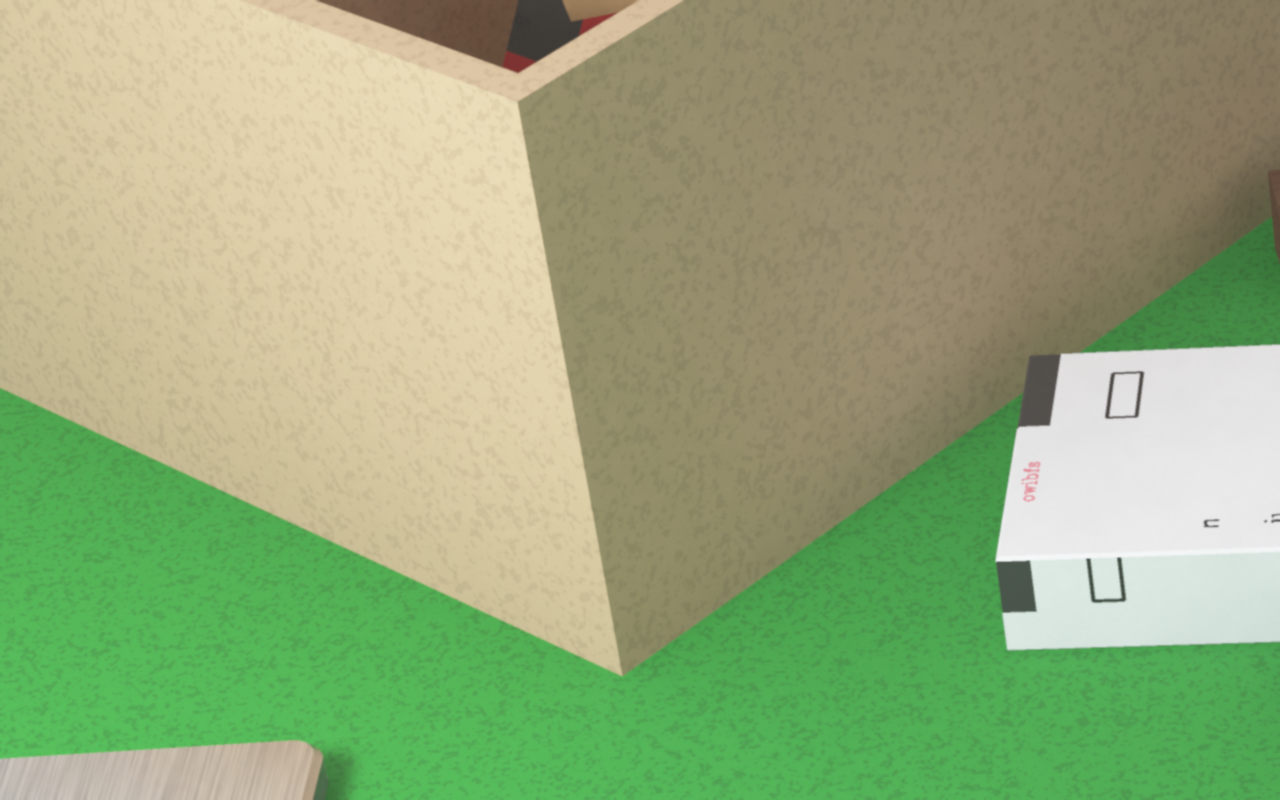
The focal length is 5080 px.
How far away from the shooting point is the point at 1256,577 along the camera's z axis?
126.4 centimetres

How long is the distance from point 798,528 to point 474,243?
0.136m

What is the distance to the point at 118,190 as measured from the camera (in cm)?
137.0

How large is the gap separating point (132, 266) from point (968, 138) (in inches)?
9.11

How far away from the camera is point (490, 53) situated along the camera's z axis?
156.5 centimetres

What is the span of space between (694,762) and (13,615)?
0.212 m

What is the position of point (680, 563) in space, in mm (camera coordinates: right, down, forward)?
(10, 42, 1308)

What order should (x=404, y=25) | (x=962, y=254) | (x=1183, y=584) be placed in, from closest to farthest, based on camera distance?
(x=1183, y=584)
(x=962, y=254)
(x=404, y=25)

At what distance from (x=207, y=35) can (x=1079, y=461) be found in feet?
0.816

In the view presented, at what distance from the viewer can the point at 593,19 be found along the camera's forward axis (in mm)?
1492

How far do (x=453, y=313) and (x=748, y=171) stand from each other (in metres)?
0.083

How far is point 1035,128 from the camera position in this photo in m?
1.360

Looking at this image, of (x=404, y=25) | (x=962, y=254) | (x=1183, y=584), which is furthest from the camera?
(x=404, y=25)

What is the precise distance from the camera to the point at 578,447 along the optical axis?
1268mm

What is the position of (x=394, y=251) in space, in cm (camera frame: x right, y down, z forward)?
(-6.2, -3.8, 128.5)

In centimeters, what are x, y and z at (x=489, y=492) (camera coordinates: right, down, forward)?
(-3.9, 2.4, 130.8)

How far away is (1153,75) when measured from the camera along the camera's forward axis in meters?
1.390

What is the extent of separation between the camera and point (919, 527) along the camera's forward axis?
1.342m

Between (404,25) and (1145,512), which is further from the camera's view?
(404,25)

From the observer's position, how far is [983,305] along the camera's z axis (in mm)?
1366

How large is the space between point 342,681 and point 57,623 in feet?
0.298

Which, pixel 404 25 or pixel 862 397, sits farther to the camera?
pixel 404 25
